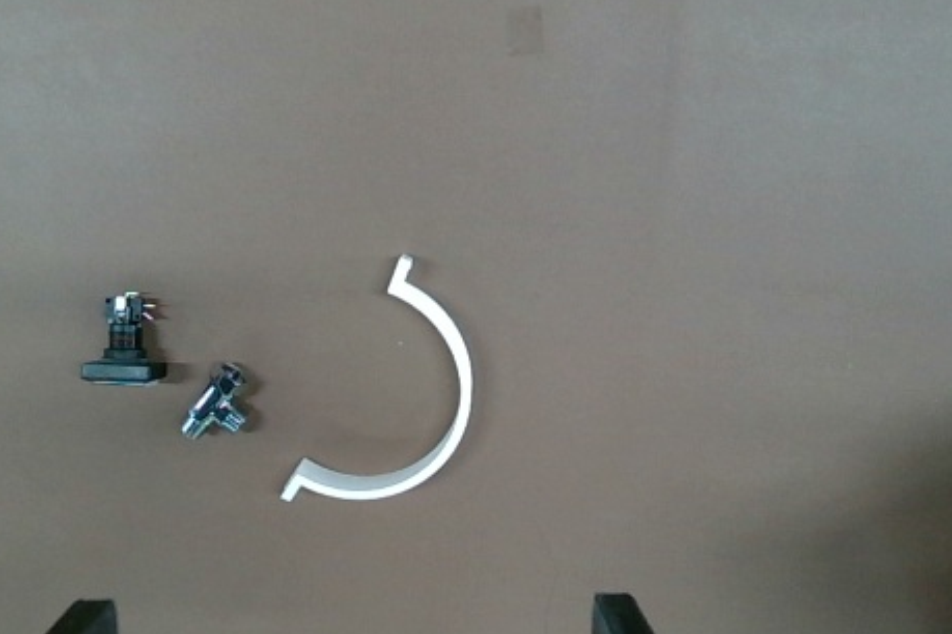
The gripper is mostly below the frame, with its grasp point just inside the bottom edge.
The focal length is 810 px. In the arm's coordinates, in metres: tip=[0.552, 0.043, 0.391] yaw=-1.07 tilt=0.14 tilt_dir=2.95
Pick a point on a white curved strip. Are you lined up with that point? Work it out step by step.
White curved strip: at (314, 477)
Going straight down, the gripper lands at: (447, 289)
Offset right in the picture: about -0.095 m
Offset up in the picture: about -0.135 m
Picture right, in the arm's axes = (cos(yaw), sin(yaw)) = (cos(-1.07), sin(-1.07)) = (0.480, -0.877)
Picture up, in the arm's axes = (-sin(yaw), cos(yaw)) = (0.877, 0.480)
Move = offset right * picture right + offset up * picture up = -0.095 * (0.480, -0.877) + (-0.135) * (0.877, 0.480) = (-0.164, 0.019) m
Goal = tip + move = (0.552, 0.043) + (-0.164, 0.019) = (0.388, 0.062) m
Distance to move = sqrt((-0.164)^2 + 0.019^2) = 0.165 m
Lined up (within 0.02 m)? 0.165 >= 0.02, so no
